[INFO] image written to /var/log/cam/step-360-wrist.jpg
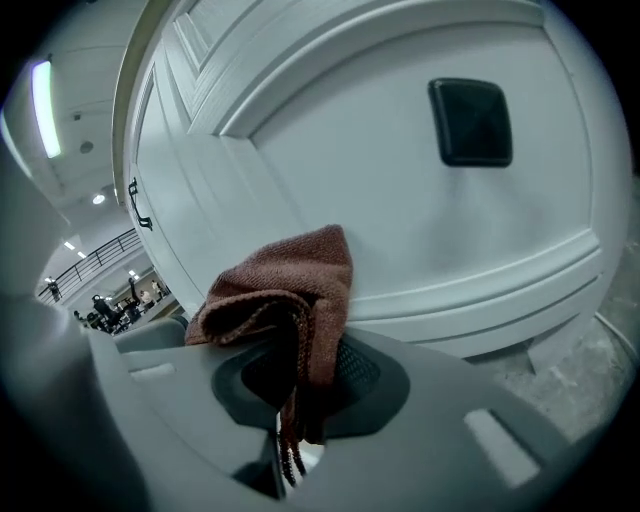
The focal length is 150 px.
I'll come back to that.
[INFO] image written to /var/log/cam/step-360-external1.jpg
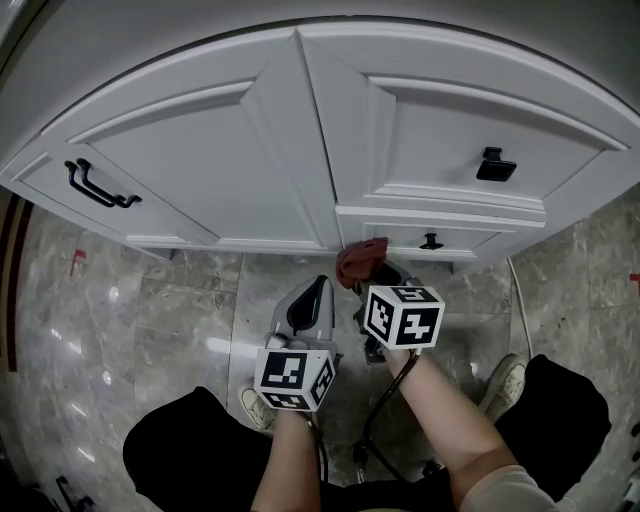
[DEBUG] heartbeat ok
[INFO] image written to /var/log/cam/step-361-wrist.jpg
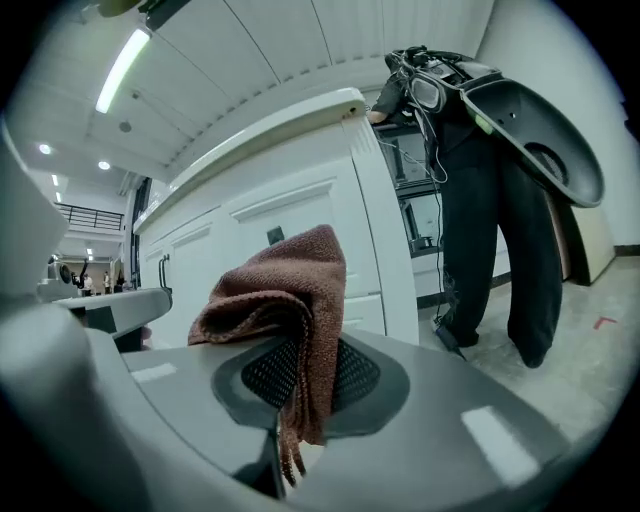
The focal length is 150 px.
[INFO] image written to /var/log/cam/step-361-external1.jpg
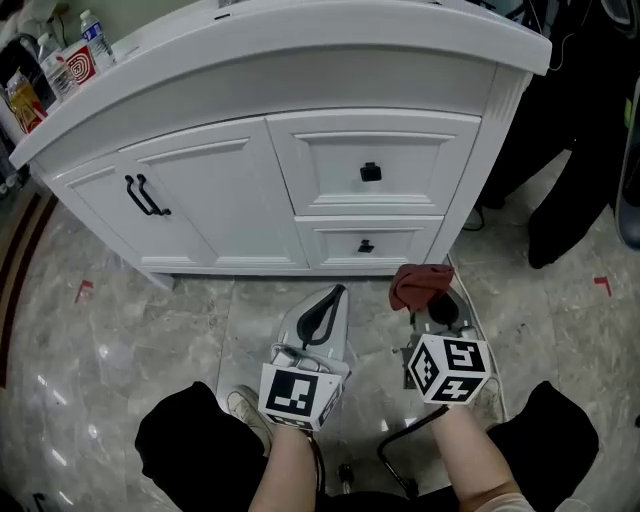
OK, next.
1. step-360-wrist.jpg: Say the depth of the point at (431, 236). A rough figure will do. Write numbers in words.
Sixty-nine millimetres
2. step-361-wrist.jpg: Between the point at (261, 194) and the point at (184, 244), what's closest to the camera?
The point at (261, 194)
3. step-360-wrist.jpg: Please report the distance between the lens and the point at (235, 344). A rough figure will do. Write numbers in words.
Seventy-five millimetres
